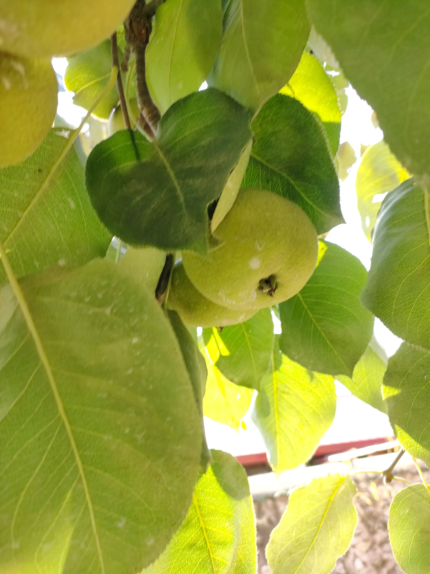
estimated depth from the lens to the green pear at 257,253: 26.1 centimetres.
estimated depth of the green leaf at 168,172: 23.9 centimetres.
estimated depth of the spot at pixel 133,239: 23.0 centimetres.
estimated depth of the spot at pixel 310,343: 38.2 centimetres.
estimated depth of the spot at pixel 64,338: 23.9 centimetres.
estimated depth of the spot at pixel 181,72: 28.3 centimetres.
